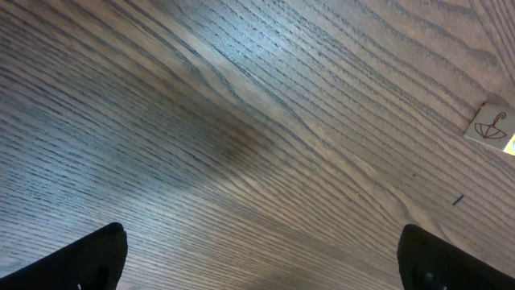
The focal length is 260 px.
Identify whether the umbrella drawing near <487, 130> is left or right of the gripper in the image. Right
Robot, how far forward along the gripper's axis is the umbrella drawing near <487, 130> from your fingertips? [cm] 11.7 centimetres
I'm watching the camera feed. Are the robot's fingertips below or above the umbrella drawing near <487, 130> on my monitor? Below
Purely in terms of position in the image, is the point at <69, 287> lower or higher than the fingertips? Lower
